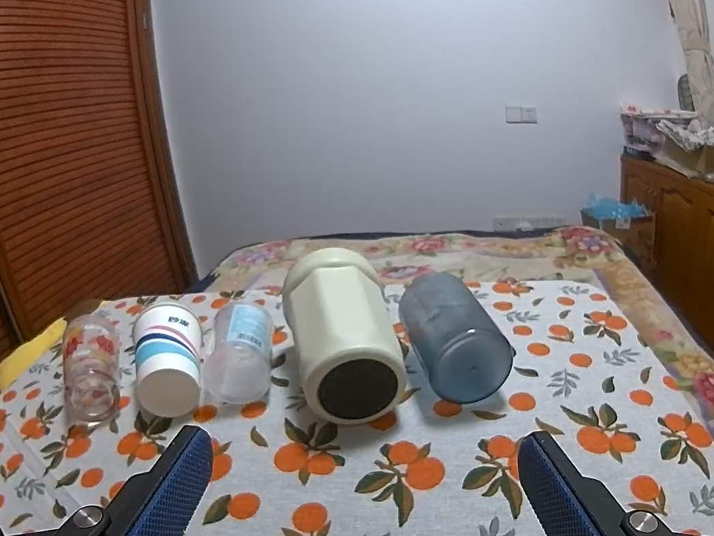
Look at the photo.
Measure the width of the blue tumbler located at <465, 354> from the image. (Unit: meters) 0.059 meters
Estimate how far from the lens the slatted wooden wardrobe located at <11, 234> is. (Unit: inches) 26.6 inches
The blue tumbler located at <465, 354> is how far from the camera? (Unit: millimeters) 274 millimeters
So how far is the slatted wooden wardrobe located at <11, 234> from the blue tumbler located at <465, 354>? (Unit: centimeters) 97.2 centimeters
